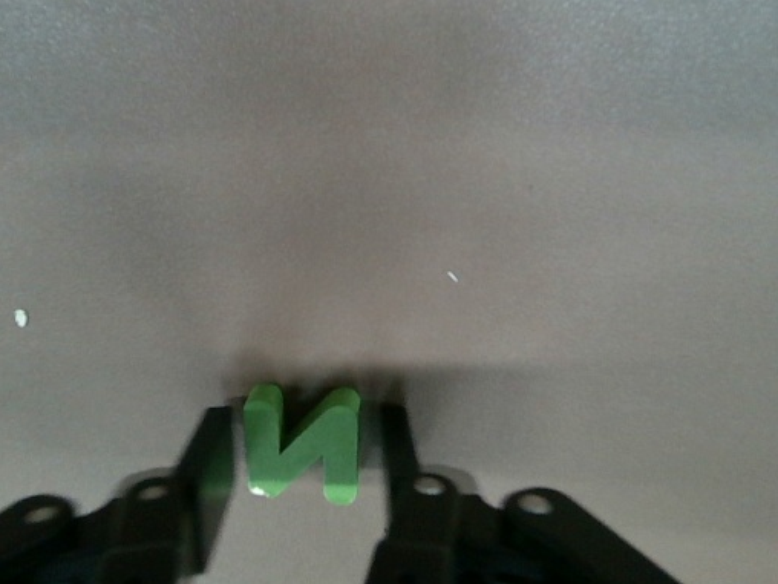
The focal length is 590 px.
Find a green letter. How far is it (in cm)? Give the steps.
Location: (328, 433)
Edges: (245, 443), (356, 445)
Apparent span = sqrt((356 - 245)^2 + (445 - 443)^2) = 111 px
Actual span ≈ 2.8 cm
Distance from the camera = focal length * actual span / apparent span = 590 * 2.8 / 111 = 14.9 cm
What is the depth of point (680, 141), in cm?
12.4
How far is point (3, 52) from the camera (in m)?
0.131
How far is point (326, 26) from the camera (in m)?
0.123
